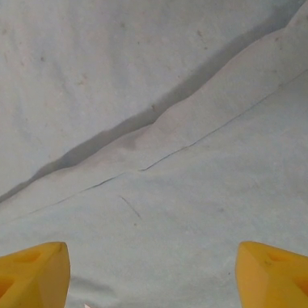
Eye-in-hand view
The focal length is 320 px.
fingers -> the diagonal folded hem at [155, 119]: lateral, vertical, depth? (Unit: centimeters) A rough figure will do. 0 cm to the right, 0 cm up, 10 cm forward
